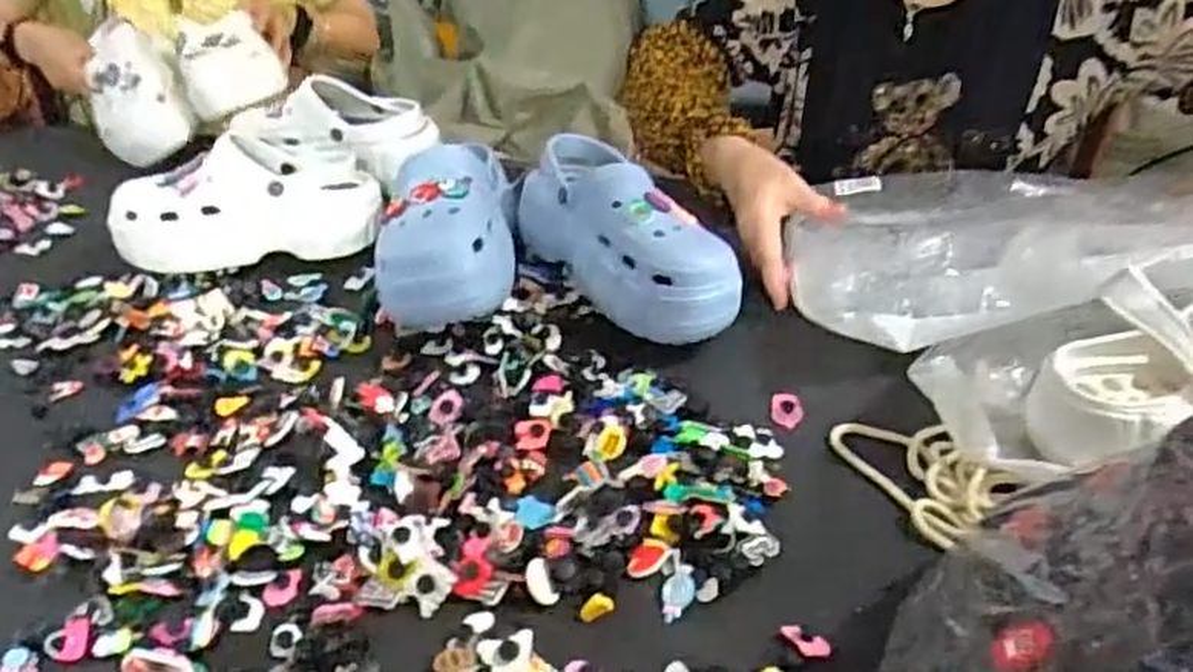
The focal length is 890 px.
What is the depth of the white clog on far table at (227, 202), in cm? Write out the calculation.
Endpoints: (106, 220), (383, 192)
Physical span ≈ 27.1 cm
Span in pixels = sqrt((383 - 106)^2 + (220 - 192)^2) = 278 px
Distance from the camera = focal length * physical span / span in pixels = 890 * 27.1 / 278 = 86.8 cm
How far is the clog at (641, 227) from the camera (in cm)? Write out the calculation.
Endpoints: (534, 167), (725, 328)
Physical span ≈ 21.6 cm
Span in pixels = sqrt((725 - 534)^2 + (328 - 167)^2) = 250 px
Distance from the camera = focal length * physical span / span in pixels = 890 * 21.6 / 250 = 76.9 cm
